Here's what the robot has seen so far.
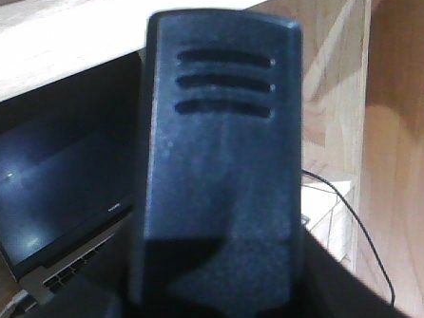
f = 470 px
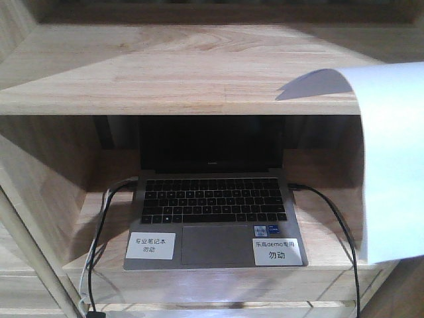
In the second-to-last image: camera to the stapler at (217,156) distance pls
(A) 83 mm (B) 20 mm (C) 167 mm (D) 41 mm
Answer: A
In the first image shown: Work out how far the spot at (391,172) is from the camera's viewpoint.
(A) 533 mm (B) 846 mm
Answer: B
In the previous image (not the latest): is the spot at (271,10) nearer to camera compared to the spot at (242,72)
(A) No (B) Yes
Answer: A
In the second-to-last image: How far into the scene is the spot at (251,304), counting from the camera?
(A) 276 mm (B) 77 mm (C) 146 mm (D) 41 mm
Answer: B
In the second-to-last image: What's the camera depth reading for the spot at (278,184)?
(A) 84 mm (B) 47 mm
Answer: A
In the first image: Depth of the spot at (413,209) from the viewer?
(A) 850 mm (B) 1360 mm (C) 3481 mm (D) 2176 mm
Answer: A
